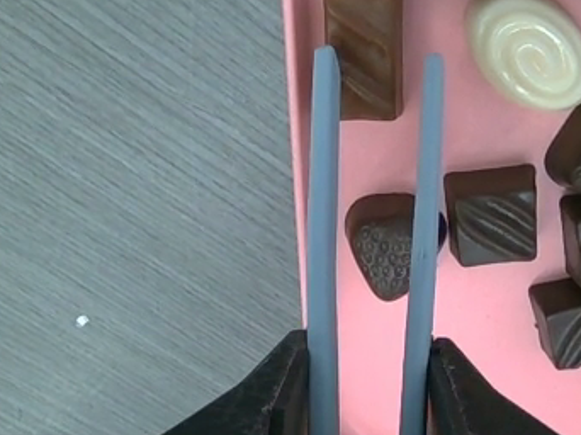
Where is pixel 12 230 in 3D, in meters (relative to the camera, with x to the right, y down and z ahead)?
(-0.088, 0.005, 0.227)

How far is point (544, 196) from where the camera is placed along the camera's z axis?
18.8 centimetres

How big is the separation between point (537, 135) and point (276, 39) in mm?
77

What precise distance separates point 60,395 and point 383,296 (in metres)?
0.135

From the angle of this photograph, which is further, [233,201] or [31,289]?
[31,289]

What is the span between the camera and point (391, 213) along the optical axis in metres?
0.184

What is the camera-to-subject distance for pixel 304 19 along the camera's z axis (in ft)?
0.587

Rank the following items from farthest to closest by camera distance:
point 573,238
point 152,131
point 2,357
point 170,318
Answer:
1. point 2,357
2. point 170,318
3. point 152,131
4. point 573,238

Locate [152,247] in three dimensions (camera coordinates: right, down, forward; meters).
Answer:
(-0.043, 0.010, 0.221)

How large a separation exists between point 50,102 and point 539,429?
17.2 cm

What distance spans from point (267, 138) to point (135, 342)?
90 mm

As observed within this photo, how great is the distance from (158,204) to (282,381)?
4.64 inches

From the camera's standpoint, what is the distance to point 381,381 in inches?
8.86

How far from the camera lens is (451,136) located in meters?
0.186

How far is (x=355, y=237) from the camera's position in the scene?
0.186m

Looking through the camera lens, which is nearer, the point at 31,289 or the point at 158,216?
the point at 158,216

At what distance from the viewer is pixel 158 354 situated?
23.8cm

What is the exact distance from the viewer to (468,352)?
21.4 cm

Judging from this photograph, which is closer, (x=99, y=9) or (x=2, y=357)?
(x=99, y=9)

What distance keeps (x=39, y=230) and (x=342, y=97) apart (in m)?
0.113

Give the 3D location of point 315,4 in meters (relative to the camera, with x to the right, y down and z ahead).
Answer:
(0.007, -0.055, 0.178)

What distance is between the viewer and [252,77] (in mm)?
192

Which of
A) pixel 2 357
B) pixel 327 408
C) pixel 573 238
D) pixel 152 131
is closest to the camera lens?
pixel 327 408
